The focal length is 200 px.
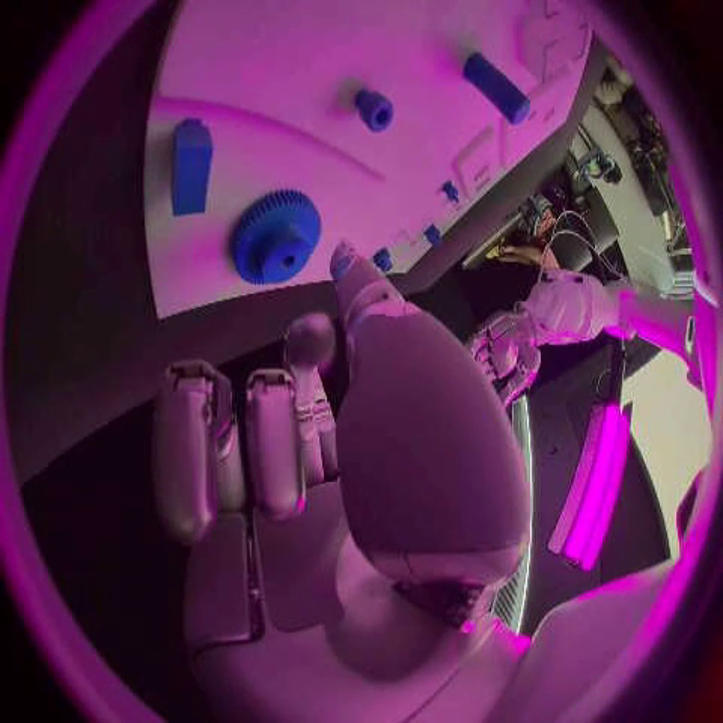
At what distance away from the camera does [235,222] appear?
9.5cm

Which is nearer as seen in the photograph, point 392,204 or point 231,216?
point 231,216

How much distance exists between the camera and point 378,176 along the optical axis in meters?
0.127

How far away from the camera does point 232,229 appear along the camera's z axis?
9.8cm

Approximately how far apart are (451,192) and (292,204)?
7.18 inches

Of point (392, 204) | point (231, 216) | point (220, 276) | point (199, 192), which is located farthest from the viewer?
point (392, 204)

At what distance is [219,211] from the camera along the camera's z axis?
82mm

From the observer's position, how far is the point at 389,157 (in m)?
0.113

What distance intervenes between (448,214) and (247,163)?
0.943ft

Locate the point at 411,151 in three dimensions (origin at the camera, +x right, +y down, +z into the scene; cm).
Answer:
(4.1, -12.3, 11.5)

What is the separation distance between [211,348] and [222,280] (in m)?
0.100

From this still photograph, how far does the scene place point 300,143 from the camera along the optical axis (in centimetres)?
7.8

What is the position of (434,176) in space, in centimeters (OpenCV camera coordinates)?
(7.8, -14.6, 16.1)

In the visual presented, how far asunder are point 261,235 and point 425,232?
246 mm

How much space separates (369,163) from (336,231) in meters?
0.060

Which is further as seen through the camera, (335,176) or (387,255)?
(387,255)

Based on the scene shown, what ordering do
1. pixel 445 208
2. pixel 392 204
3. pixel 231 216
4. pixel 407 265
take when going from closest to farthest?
pixel 231 216, pixel 392 204, pixel 445 208, pixel 407 265

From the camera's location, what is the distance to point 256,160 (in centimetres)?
7.2

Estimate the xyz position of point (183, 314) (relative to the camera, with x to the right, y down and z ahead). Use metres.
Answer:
(-0.134, -0.030, 0.123)

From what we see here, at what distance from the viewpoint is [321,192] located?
11.6cm

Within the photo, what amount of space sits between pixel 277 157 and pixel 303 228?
1.68 inches

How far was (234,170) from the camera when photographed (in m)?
0.069

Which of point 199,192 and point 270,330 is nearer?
point 199,192
